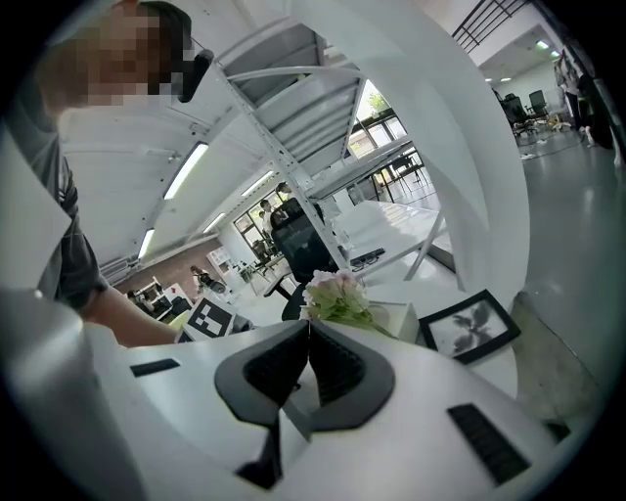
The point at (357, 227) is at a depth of 124.0cm.
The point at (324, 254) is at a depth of 121.2cm.
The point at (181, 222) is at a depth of 346.2cm.
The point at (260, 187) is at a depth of 443.8cm.
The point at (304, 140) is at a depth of 97.6cm.
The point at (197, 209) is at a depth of 356.2cm.
